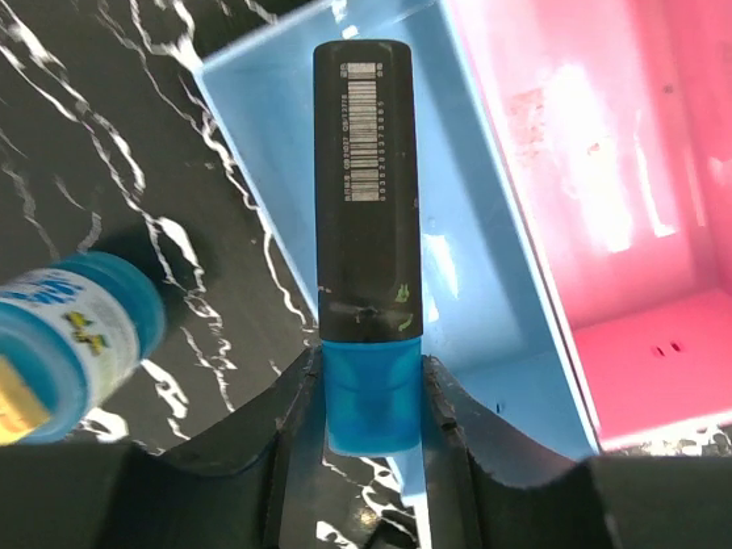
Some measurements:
<question>Is the spot at (196, 254) or is the spot at (389, 352) the farther one from the camera? Use a full sentence.</question>
<answer>Between the spot at (196, 254) and the spot at (389, 352), the one lying at greater depth is the spot at (196, 254).</answer>
<question>How far off is the spot at (551, 20) from whoever took this picture in millimeters? Use a full sentence.</question>
<answer>The camera is separated from the spot at (551, 20) by 190 millimetres.</answer>
<question>Give the depth of the spot at (171, 146) relative to the camera. [millimeters] Use a full sentence.</question>
<answer>The spot at (171, 146) sits 233 millimetres from the camera.</answer>
<question>For this image, determine the depth of the spot at (661, 497). [millimeters] Use a full sentence.</question>
<answer>From the viewpoint of this photo, the spot at (661, 497) is 31 millimetres away.</answer>
<question>Please report the distance between the lens and the spot at (335, 314). [millimeters] Use a full sentence.</question>
<answer>The z-distance from the camera to the spot at (335, 314) is 129 millimetres.</answer>
<question>For this image, is the spot at (360, 311) less than 60 millimetres away from the camera?</question>
<answer>no</answer>
